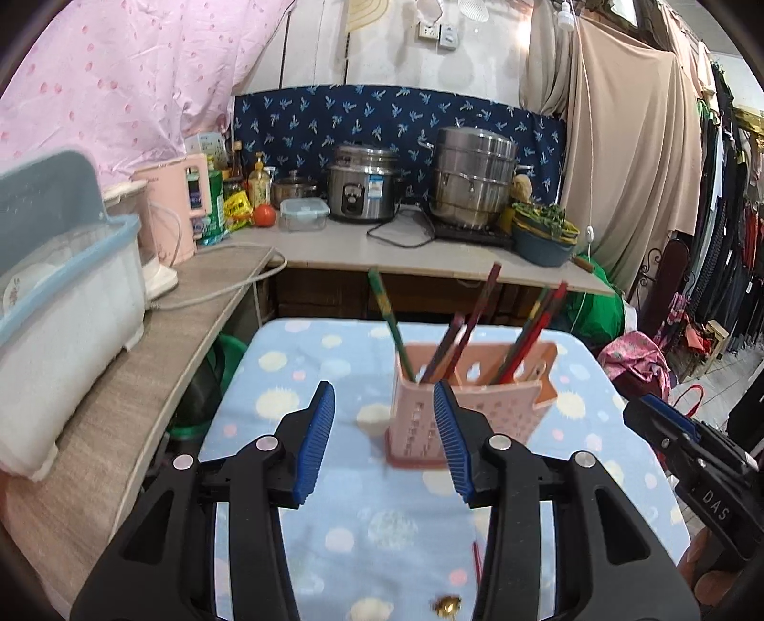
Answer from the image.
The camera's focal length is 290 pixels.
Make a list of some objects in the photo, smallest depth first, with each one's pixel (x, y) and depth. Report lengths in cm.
green chopstick: [374, 277]; 23.7 cm
pink plastic basket: [515, 410]; 25.8 cm
red chopstick: [558, 295]; 25.9 cm
red chopstick: [481, 305]; 27.7 cm
clear plastic container: [297, 214]; 80.7 cm
red tomato: [264, 215]; 84.3 cm
silver rice cooker: [362, 179]; 85.2 cm

